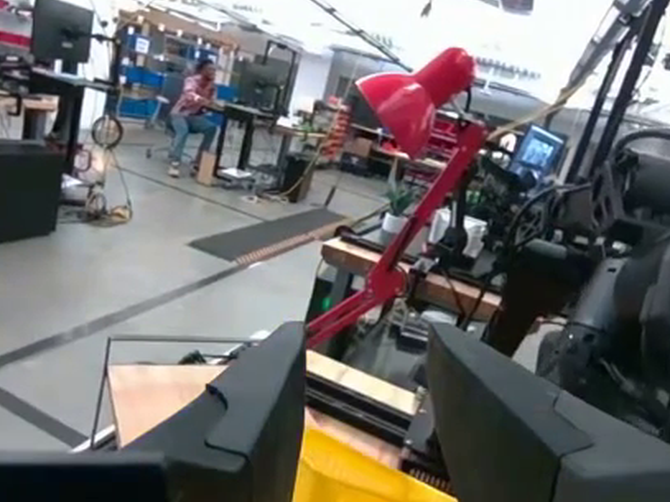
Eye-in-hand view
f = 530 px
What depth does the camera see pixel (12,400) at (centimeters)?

Looks like 191.2 cm.

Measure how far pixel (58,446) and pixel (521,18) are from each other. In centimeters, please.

They're about 472.3 cm apart.

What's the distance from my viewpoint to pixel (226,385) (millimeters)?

74 mm, roughly.

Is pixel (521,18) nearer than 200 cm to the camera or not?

No.

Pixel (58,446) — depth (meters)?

About 1.758 m.

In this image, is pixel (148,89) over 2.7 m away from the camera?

Yes.

